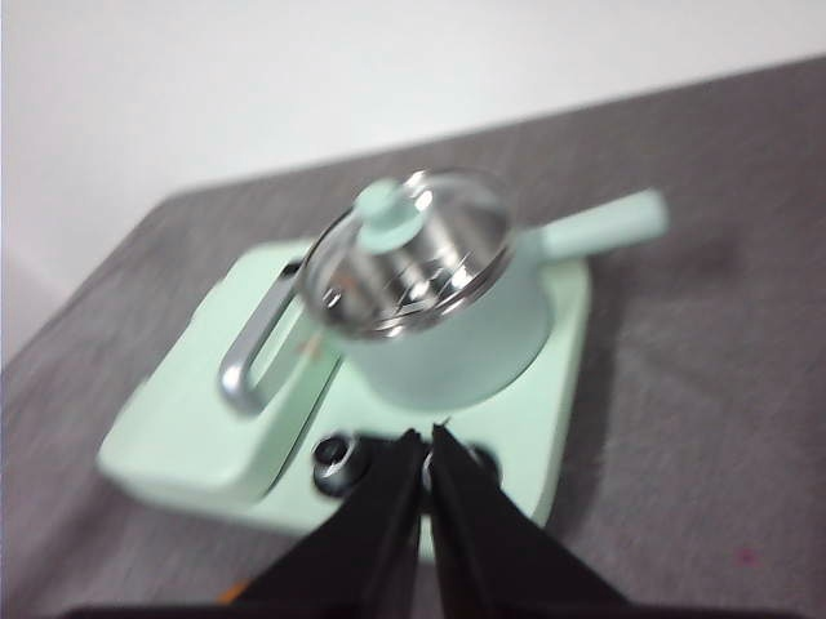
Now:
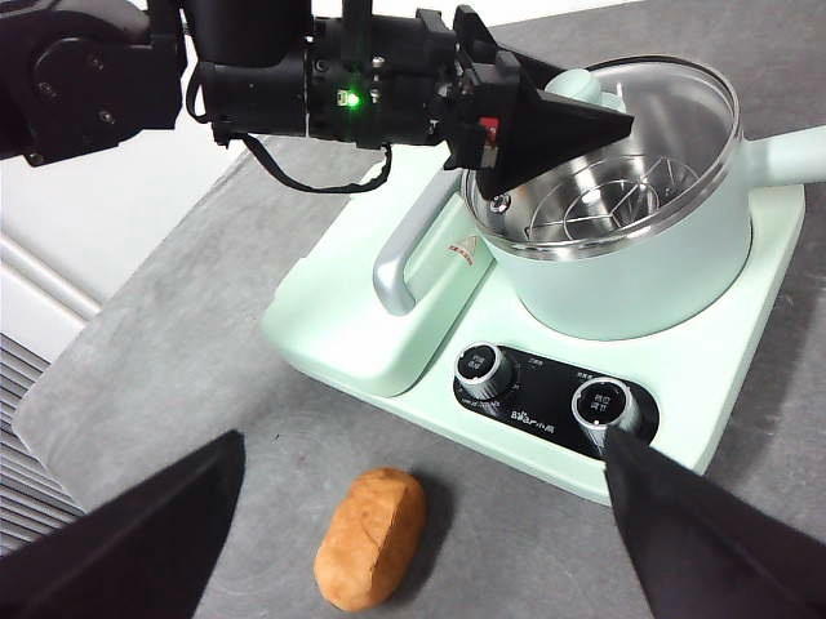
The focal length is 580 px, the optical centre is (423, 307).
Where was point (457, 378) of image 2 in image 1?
[316, 467]
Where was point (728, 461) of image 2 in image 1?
[570, 503]
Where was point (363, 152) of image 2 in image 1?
[208, 274]
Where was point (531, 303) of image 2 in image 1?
[377, 388]
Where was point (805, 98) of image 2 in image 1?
[581, 199]
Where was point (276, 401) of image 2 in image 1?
[122, 544]
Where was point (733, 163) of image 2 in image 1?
[519, 244]
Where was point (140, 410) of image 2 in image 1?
out of view
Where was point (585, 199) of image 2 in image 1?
[414, 291]
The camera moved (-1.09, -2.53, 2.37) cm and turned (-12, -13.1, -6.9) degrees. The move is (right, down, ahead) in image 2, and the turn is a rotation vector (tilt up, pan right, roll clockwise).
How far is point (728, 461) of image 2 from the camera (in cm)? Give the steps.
In image 1: (570, 503)
Lens distortion: small
With the camera's turn undone = (570, 503) rotated by (12, 13.1, 6.9) degrees = (691, 410)
Disparity in y = 410 - 461 = -51 px
Pixels from centre = 410 - 307 = 103 px
Depth = (focal length * move down - pixels from centre * move ahead) / disparity = (580 * (-2.53) - 103 * 2.37) / (-51) = (-1467.4 - 244.11) / (-51) = -1711.51 / (-51) = 33.6 cm
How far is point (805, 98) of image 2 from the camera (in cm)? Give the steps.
In image 1: (581, 199)
Lens distortion: small
With the camera's turn undone = (581, 199) rotated by (12, 13.1, 6.9) degrees = (775, 80)
Disparity in x = 775 - 805 = -30 px
Pixels from centre = 775 - 423 = 352 px
Depth = (focal length * move right - pixels from centre * move ahead) / disparity = (580 * (-1.09) - 352 * 2.37) / (-30) = (-632.2 - 834.24) / (-30) = -1466.44 / (-30) = 48.9 cm
